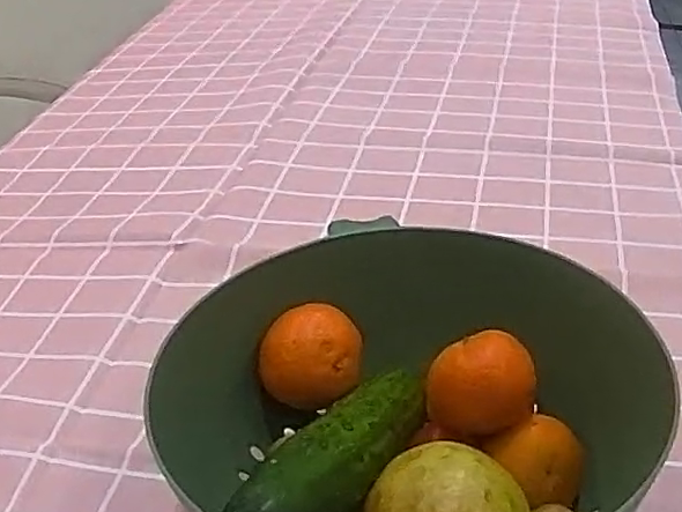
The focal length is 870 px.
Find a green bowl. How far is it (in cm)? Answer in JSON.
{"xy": [627, 348], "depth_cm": 33.4}
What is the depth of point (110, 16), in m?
1.02
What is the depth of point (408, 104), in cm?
69.7
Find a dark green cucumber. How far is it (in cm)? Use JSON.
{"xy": [330, 465], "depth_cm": 30.5}
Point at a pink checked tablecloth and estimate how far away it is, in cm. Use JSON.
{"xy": [386, 117], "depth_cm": 67.7}
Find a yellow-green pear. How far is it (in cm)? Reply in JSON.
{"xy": [446, 511], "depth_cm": 28.6}
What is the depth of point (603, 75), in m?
0.74
